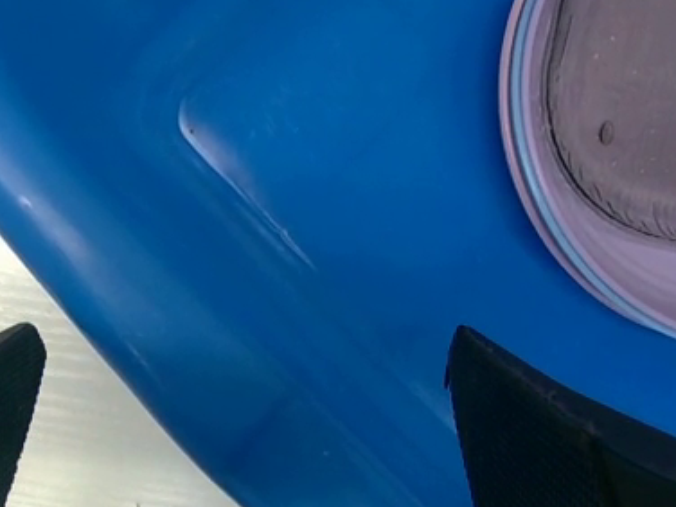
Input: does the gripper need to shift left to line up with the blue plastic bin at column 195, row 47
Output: yep
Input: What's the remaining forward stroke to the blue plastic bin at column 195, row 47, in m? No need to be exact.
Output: 0.16 m
